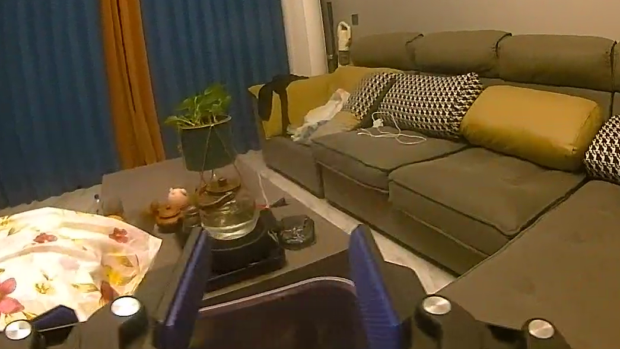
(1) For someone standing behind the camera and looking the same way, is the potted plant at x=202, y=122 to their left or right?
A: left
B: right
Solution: A
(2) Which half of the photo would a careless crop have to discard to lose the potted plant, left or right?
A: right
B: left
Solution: B
